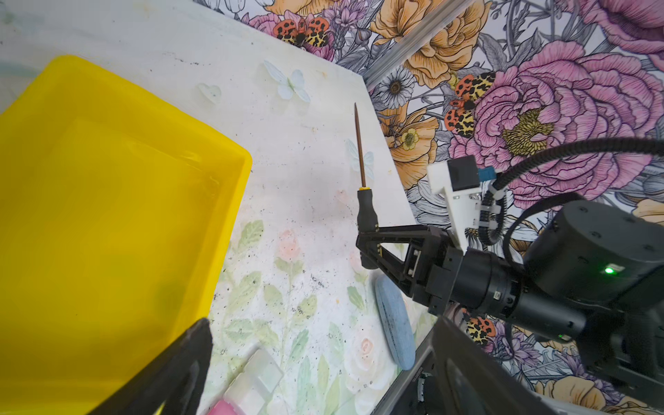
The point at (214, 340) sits 257 mm from the camera.
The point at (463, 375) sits 78 mm from the camera.
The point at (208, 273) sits 214 mm from the camera.
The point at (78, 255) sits 209 mm from the camera.
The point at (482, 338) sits 676 mm from the camera.
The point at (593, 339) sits 197 mm from the camera.
